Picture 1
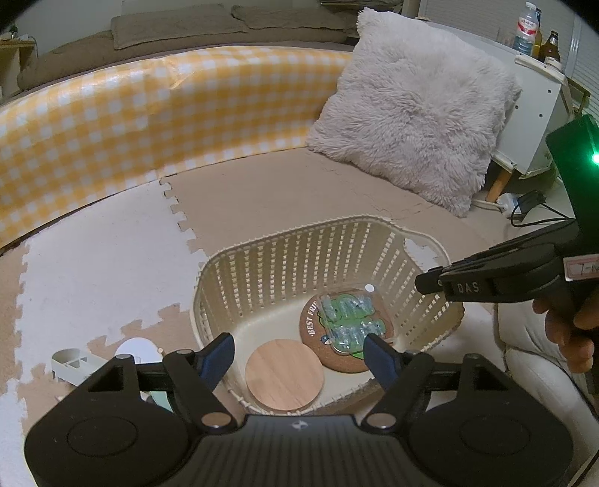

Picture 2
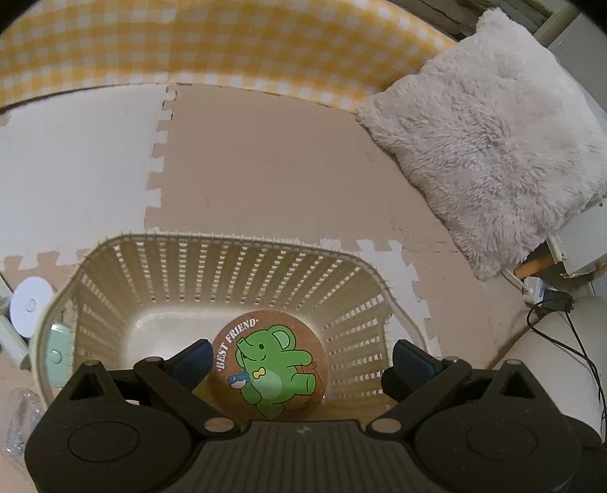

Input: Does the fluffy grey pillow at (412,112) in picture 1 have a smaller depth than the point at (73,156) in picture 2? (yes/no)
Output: No
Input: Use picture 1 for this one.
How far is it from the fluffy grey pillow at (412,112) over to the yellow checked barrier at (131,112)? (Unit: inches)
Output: 18
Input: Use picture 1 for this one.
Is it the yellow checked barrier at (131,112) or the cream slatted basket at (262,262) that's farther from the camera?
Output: yellow checked barrier
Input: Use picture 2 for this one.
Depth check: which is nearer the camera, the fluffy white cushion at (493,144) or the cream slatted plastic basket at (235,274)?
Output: cream slatted plastic basket
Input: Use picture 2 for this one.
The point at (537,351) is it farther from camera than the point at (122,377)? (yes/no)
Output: Yes
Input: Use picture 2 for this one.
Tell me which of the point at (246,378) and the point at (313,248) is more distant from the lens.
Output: point at (246,378)
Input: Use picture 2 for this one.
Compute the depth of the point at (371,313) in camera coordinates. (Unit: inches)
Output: 7
